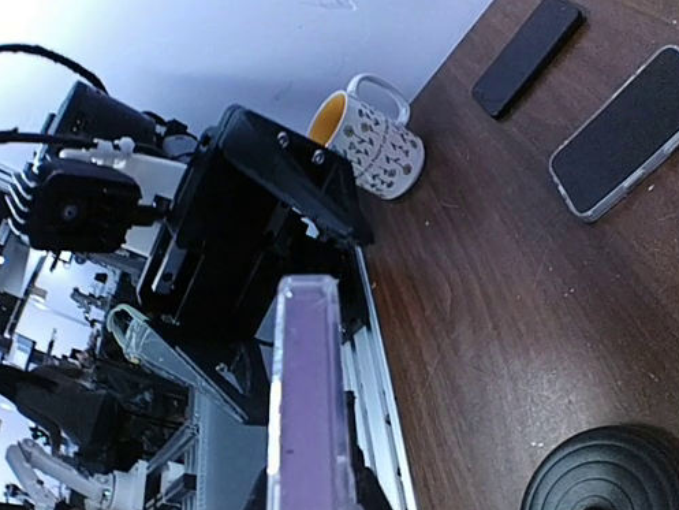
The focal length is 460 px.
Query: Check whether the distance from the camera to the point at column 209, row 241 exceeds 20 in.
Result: No.
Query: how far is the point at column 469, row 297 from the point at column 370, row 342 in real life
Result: 5.4 in.
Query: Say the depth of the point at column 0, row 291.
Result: 148.8 in.
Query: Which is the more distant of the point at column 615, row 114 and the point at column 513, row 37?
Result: The point at column 513, row 37.
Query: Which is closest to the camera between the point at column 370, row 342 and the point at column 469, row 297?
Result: The point at column 469, row 297.
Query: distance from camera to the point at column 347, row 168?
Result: 8.4 in.
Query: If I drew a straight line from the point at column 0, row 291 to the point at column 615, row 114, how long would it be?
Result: 197.8 in.
